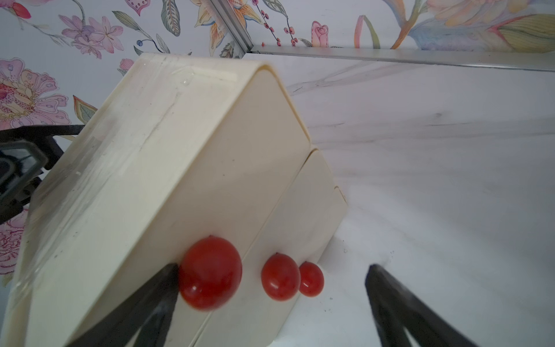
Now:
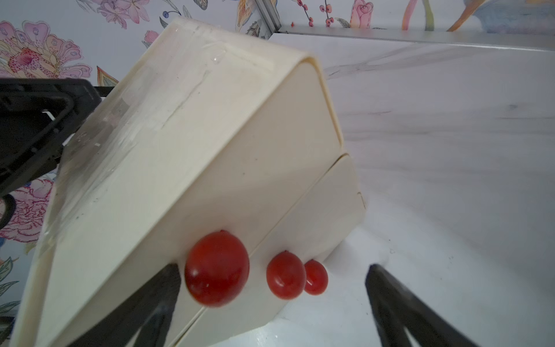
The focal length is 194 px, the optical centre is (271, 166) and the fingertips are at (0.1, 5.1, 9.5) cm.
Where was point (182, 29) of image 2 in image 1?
[150, 62]
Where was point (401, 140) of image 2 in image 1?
[354, 149]
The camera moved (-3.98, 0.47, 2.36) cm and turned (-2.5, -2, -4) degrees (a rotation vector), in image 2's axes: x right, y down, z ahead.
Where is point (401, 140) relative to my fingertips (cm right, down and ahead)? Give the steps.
Same point in image 1: (354, 149)
Lens distortion: small
Without the rotation = (354, 149) rotated by (2.5, 2, 4) degrees = (364, 146)
Parallax in x = 364 - 401 = -37 px
Pixels from centre = 364 - 271 = 93 px
Depth = (focal length * move right - pixels from centre * move ahead) / parallax = (194 * (-3.98) - 93 * 2.36) / (-37) = (-772.12 - 219.48) / (-37) = -991.6 / (-37) = 26.8 cm
Right of the camera ≈ 18.0 cm
Down from the camera ≈ -3.3 cm
From the fingertips = (right, down, depth) - fingertips = (18.0, -3.3, 26.8) - (0.1, 5.1, 9.5) = (17.9, -8.4, 17.3) cm
Would closing now pinch that exact spot? no
